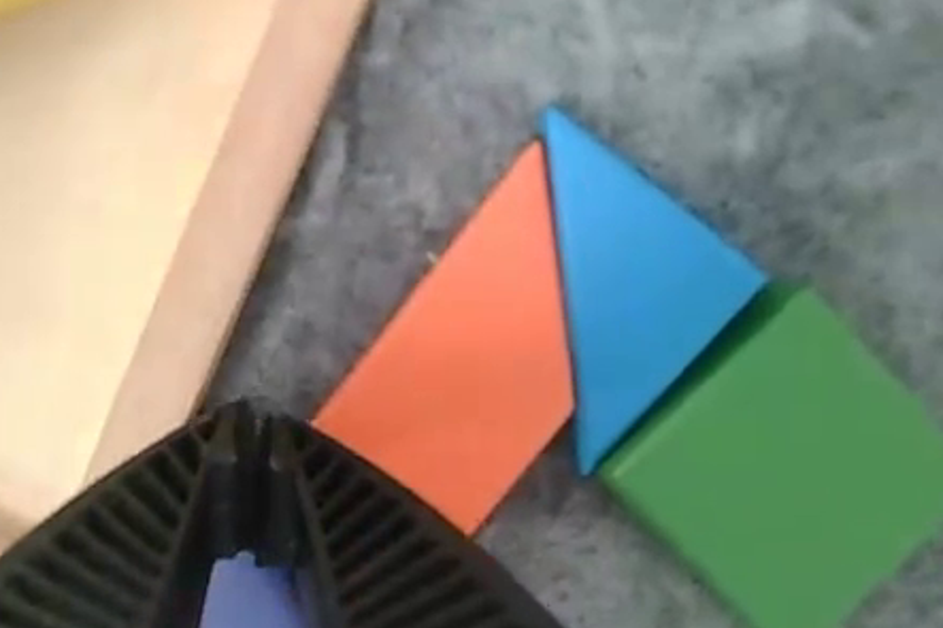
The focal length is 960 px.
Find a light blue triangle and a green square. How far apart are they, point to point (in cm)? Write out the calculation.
Light blue triangle: at (637, 284), depth: about 12.0 cm
Green square: at (788, 465), depth: about 12.1 cm
Offset in the image plane: about 3.0 cm
Depth offset = 12.1 - 12.0 = 0.1 cm
Distance = sqrt(offset in the image plane^2 + depth offset^2) = sqrt(3.0^2 + 0.1^2) = 3.0 cm
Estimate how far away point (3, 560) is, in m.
0.092
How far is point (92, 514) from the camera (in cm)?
10.0
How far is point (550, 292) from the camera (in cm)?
12.2
